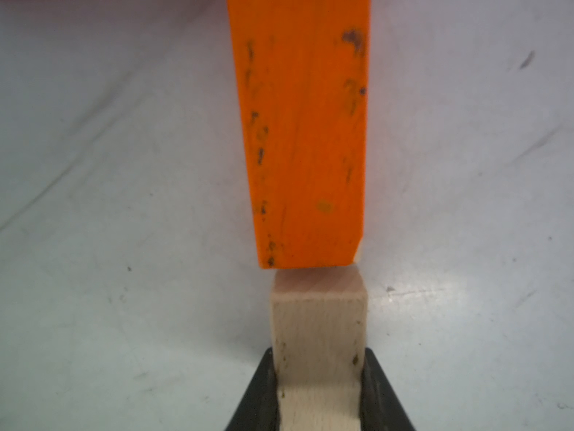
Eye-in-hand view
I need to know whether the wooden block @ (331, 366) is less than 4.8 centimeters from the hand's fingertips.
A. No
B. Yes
B
